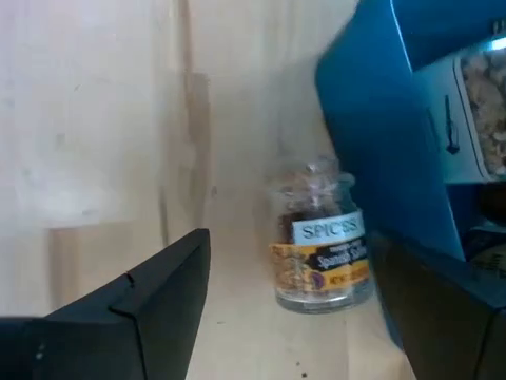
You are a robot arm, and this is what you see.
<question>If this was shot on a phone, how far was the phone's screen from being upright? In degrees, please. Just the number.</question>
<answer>73</answer>
